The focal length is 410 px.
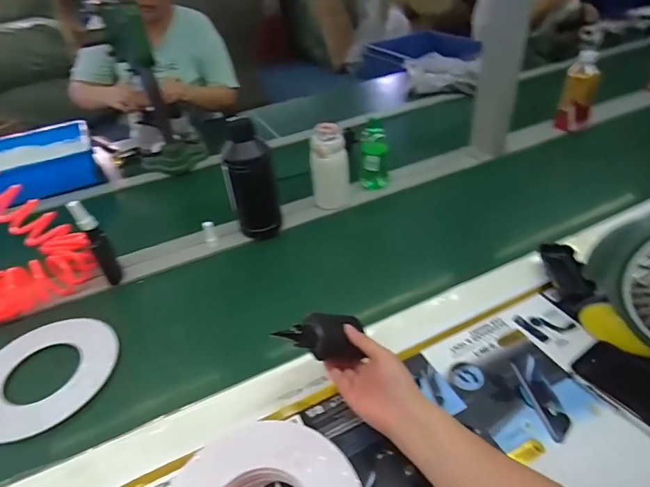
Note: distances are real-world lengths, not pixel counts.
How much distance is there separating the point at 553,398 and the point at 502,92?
0.72 m

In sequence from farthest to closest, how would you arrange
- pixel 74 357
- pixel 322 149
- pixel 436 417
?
1. pixel 322 149
2. pixel 74 357
3. pixel 436 417

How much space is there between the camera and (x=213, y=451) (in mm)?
428

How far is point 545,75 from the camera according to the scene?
133.5cm

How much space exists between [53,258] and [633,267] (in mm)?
850

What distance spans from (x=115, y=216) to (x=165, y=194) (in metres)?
0.13

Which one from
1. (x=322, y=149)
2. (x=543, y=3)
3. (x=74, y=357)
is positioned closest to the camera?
(x=74, y=357)

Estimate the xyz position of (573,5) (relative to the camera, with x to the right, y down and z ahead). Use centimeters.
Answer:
(113.5, -109.1, 187.6)

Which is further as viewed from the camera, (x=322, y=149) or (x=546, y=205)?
(x=546, y=205)

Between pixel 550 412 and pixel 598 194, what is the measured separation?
2.595 ft

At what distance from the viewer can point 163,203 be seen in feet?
3.43

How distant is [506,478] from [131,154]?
1.12 meters

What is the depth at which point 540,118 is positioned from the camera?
1.43 metres

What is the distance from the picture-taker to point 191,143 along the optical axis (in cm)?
112.8

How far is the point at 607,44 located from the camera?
1.96 meters

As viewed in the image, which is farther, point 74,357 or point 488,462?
point 74,357

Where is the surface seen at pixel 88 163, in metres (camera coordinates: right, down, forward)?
(-0.600, -0.202, 1.038)

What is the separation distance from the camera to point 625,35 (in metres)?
1.91

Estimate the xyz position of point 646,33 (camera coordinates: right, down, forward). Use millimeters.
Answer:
(1469, -960, 1876)

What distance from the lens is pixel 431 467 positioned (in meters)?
0.41

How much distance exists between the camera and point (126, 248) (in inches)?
39.51
